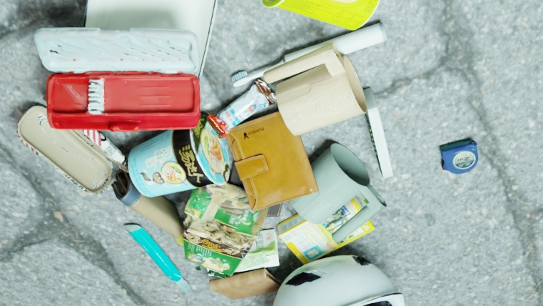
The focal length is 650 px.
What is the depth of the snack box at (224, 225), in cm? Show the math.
Endpoints: (240, 187), (197, 264)
Real size ≈ 13.6 cm
Size in the image = √((240 - 197)² + (264 - 187)²) = 88 px
Depth = focal length × real size / size in the image = 650 × 13.6 / 88 = 100.5 cm
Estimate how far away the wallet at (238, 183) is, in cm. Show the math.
Endpoints: (230, 171), (279, 216)
Real size ≈ 10.4 cm
Size in the image = √((279 - 230)² + (216 - 171)²) = 67 px
Depth = focal length × real size / size in the image = 650 × 10.4 / 67 = 100.9 cm
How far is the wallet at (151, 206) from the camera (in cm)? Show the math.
Endpoints: (113, 179), (183, 227)
Real size ≈ 12.9 cm
Size in the image = √((183 - 113)² + (227 - 179)²) = 85 px
Depth = focal length × real size / size in the image = 650 × 12.9 / 85 = 98.6 cm
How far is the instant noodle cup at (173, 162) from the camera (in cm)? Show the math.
Endpoints: (131, 180), (228, 146)
Real size ≈ 15.0 cm
Size in the image = √((228 - 131)² + (180 - 146)²) = 103 px
Depth = focal length × real size / size in the image = 650 × 15.0 / 103 = 94.7 cm
